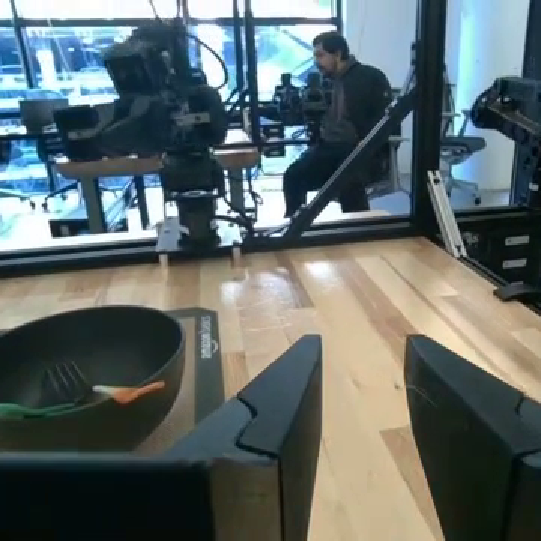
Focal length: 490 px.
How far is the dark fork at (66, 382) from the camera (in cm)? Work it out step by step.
Physical span ≈ 3.1 cm
Edges: (45, 382), (87, 382)
Span in the image = 87 − 45 = 42 px
Depth = focal length × physical span ÷ span in the image = 490 × 3.1 ÷ 42 = 36.2 cm
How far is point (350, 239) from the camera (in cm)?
79.9
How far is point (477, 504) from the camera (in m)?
0.070
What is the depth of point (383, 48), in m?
3.872
